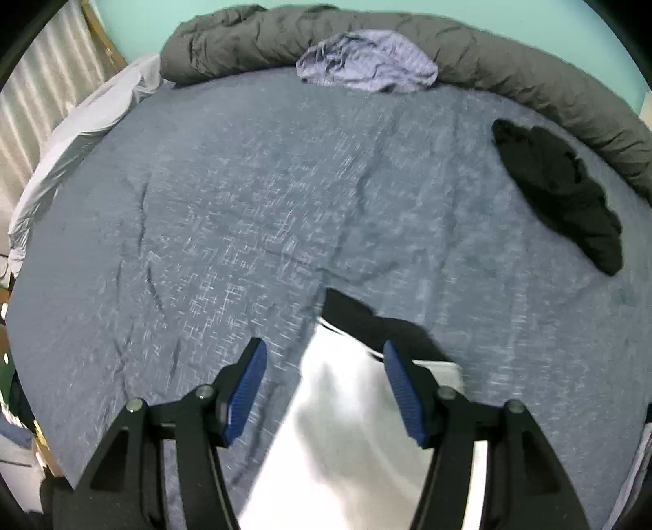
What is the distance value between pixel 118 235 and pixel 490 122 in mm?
736

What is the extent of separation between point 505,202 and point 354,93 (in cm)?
34.8

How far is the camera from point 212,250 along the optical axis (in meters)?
0.284

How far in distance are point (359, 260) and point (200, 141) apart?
0.413 meters

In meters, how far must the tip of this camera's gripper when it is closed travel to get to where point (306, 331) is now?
0.107

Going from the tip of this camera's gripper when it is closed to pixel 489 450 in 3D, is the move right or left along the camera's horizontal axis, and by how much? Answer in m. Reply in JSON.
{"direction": "right", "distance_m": 0.054}

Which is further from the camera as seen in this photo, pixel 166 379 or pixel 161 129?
pixel 161 129

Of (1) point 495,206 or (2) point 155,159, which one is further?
(2) point 155,159

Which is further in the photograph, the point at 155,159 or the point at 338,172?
the point at 155,159

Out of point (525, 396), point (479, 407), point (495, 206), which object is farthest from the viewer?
point (495, 206)

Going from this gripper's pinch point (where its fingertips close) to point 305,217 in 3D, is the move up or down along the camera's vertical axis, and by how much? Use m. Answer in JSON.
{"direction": "up", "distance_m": 0.108}

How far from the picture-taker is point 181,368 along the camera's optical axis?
22.5 centimetres

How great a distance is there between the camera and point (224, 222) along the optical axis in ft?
0.986

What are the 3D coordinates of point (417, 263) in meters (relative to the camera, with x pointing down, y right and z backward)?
(-0.015, 0.094, -0.248)

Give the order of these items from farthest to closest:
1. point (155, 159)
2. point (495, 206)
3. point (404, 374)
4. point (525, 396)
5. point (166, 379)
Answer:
point (155, 159), point (495, 206), point (166, 379), point (525, 396), point (404, 374)

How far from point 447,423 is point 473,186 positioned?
325mm

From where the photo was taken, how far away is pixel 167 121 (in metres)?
0.491

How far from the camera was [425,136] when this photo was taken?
33.5 centimetres

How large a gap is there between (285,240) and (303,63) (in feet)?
1.549

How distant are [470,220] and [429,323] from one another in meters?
0.143

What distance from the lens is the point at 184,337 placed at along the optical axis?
0.239 meters

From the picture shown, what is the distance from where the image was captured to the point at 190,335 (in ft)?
0.786

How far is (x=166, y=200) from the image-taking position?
0.341 metres

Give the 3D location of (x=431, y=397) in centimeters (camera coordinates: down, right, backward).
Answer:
(4.2, 3.7, -7.6)

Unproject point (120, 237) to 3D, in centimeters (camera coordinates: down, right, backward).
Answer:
(-7.4, -36.3, -32.8)

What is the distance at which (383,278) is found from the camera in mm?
247

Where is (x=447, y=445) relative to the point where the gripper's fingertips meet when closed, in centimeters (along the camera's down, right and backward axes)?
(1.1, 3.3, 7.5)
